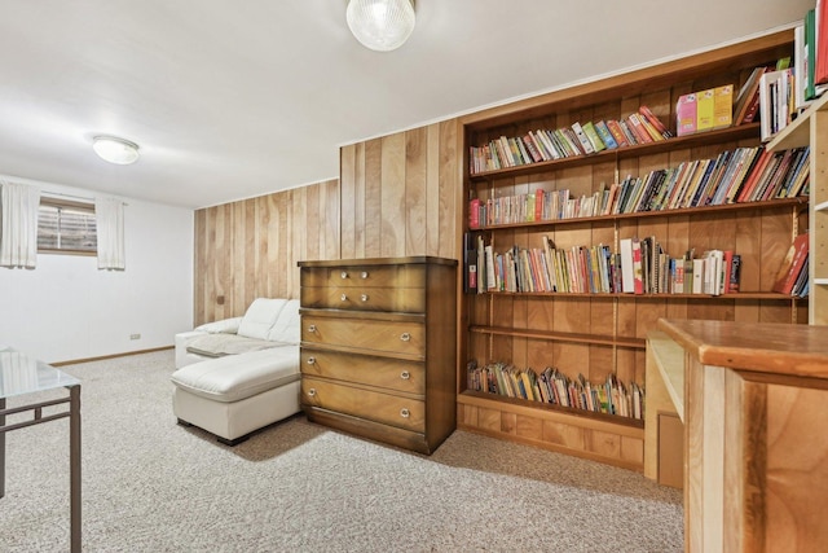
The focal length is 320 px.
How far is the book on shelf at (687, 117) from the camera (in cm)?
166.8
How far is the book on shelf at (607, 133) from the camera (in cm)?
186.5
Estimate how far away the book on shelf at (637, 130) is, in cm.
178.9
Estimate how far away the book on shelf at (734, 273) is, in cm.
162.9
